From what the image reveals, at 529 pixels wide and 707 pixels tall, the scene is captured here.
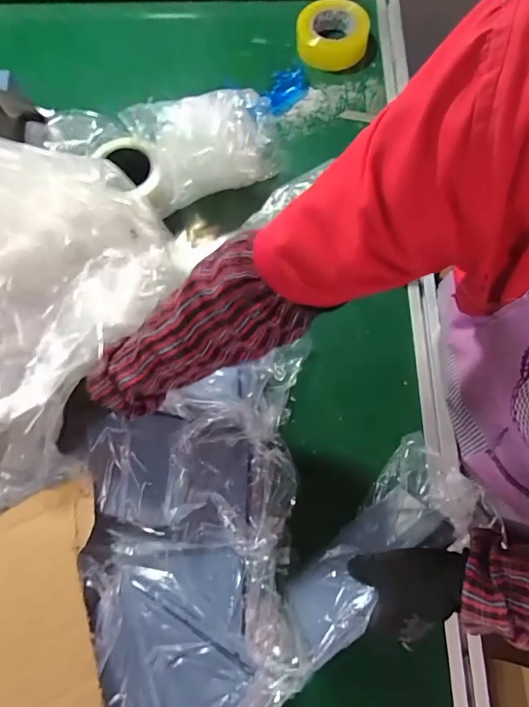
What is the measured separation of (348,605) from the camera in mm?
439

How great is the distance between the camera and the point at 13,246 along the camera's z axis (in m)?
0.496

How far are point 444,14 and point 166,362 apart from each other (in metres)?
1.063

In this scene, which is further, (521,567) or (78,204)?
(78,204)

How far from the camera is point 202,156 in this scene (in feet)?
2.087

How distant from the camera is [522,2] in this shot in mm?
163

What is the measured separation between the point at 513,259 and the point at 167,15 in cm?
102.8

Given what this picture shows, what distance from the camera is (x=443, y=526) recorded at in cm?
45.4

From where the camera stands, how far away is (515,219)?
0.202 m

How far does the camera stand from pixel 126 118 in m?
0.676

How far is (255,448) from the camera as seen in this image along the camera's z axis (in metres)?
0.559

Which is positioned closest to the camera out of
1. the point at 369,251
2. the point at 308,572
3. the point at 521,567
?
the point at 369,251

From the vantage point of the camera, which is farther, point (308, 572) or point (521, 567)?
point (308, 572)

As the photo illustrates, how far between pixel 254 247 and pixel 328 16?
74.7cm

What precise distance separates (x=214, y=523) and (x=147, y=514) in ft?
0.262

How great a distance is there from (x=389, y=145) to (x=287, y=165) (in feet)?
1.764

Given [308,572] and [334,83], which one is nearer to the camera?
[308,572]

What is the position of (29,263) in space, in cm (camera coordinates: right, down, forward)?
(-26.3, -10.2, 51.2)

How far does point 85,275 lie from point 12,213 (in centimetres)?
9.6

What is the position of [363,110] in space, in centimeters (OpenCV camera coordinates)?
(18.1, -43.6, 75.9)

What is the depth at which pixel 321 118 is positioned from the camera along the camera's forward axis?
2.500 ft

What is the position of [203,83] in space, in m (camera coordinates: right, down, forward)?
(-0.158, -0.729, 1.171)

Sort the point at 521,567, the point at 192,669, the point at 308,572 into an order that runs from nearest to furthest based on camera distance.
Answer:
the point at 521,567
the point at 192,669
the point at 308,572
